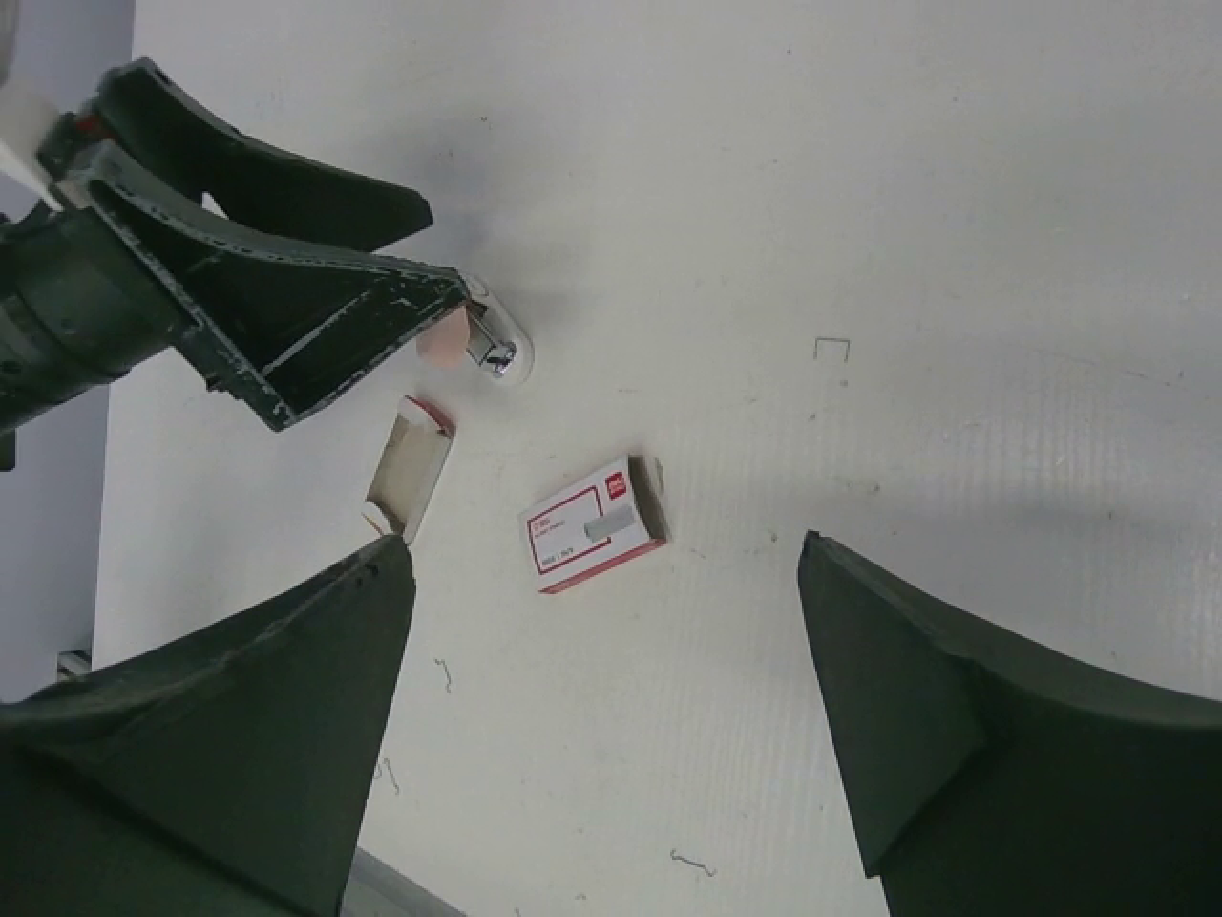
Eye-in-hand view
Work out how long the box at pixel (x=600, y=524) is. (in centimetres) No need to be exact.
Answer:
6 centimetres
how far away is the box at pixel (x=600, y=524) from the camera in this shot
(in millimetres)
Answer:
315 millimetres
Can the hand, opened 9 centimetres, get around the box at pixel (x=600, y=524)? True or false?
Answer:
true
